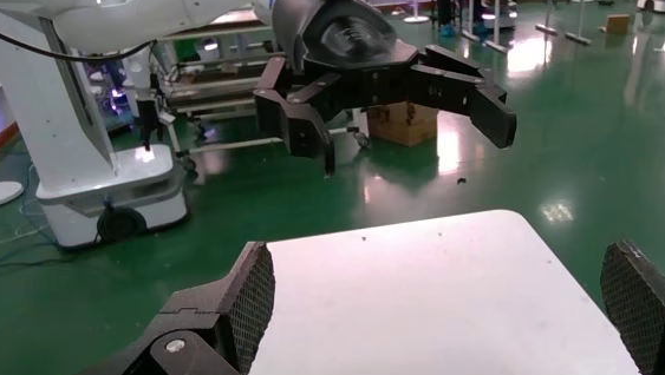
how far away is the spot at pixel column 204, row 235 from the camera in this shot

Around 2.539 m.

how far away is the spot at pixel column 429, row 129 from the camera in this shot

Around 3.303 m.

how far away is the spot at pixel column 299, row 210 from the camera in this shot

Around 2.616 m.

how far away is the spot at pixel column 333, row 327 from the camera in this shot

Around 0.810 m.

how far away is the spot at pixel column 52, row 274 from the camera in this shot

Around 2.394 m.

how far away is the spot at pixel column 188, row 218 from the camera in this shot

Around 2.703 m.

